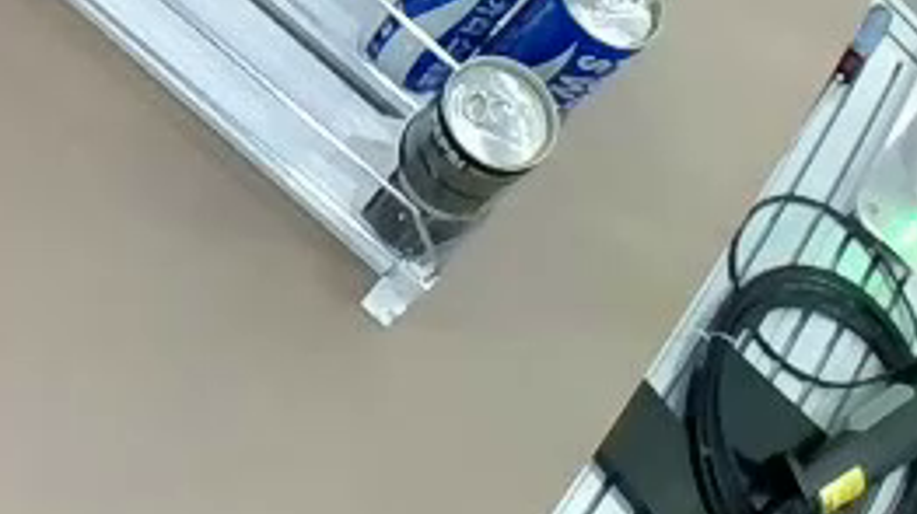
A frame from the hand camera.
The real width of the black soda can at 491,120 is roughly 0.047 m.
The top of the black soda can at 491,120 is 0.126 m above the table.
